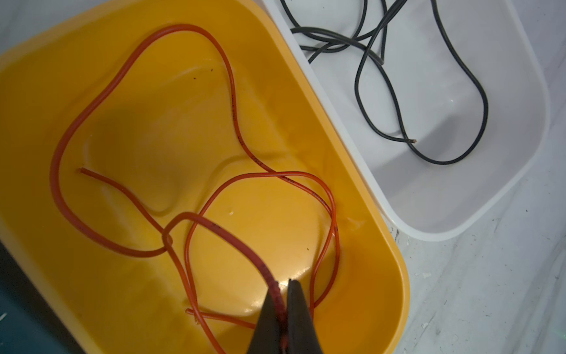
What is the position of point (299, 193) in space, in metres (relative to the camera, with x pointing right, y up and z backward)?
(0.014, -0.013, -0.191)

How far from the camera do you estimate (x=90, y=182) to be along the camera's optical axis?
0.155 m

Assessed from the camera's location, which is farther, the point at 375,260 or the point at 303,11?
the point at 303,11

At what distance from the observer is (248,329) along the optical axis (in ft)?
0.610

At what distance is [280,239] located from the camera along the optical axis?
0.190 meters

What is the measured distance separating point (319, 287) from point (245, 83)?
17.6 cm

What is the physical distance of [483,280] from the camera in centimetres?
23.5

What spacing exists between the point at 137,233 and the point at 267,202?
0.326 feet

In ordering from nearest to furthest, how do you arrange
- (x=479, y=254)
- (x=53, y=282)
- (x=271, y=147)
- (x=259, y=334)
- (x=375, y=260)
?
(x=259, y=334) < (x=53, y=282) < (x=375, y=260) < (x=271, y=147) < (x=479, y=254)

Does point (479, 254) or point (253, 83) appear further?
point (479, 254)

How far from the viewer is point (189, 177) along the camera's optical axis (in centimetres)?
17.4

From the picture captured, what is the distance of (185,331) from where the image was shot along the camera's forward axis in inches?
6.50

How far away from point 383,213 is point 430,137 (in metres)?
0.126

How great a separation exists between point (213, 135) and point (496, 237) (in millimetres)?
310

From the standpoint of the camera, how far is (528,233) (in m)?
0.246

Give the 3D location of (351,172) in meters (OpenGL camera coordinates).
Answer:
(0.042, 0.003, -0.133)

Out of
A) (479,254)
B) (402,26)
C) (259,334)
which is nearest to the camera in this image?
(259,334)

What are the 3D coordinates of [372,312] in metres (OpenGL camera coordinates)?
(0.064, -0.091, -0.160)

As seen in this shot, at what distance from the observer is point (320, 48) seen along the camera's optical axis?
0.605 ft

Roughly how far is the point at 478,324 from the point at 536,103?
0.212 meters

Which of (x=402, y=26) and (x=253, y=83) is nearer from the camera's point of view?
(x=253, y=83)

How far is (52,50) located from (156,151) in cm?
7.6

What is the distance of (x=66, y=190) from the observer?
0.446 feet
